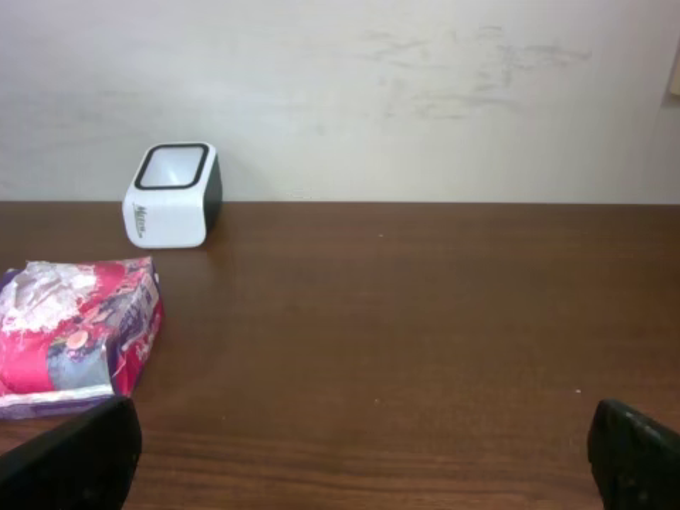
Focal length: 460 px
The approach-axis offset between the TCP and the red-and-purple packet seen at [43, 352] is 164 mm.
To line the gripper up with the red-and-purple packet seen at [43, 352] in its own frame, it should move 203 mm left and 106 mm down.
